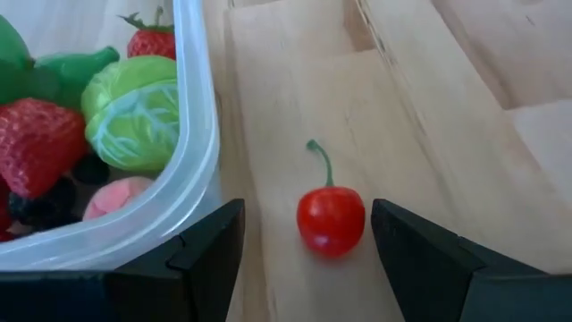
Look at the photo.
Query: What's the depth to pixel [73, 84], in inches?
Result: 5.2 in
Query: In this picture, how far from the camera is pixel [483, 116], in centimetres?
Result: 14.0 cm
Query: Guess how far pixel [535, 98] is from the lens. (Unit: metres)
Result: 0.142 m
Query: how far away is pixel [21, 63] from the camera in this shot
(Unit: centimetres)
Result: 12.6 cm
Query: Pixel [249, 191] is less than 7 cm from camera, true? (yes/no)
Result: no
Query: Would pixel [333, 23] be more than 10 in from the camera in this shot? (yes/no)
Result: no
